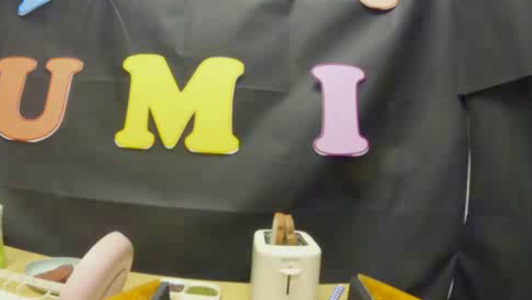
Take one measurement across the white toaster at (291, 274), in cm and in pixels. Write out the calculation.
Actual span ≈ 12.1 cm
Edge pixels: (251, 273), (319, 275)
Span in the image = sqrt((319 - 251)^2 + (275 - 273)^2) = 68 px
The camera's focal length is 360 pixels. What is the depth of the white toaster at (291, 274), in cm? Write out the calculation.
Distance = focal length * actual span / span in the image = 360 * 12.1 / 68 = 64.1 cm
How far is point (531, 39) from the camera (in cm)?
70.7
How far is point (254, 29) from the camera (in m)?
1.03
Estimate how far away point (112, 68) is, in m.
0.96
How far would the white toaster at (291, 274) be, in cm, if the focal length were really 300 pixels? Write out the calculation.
Distance = focal length * actual span / span in the image = 300 * 12.1 / 68 = 53.4 cm
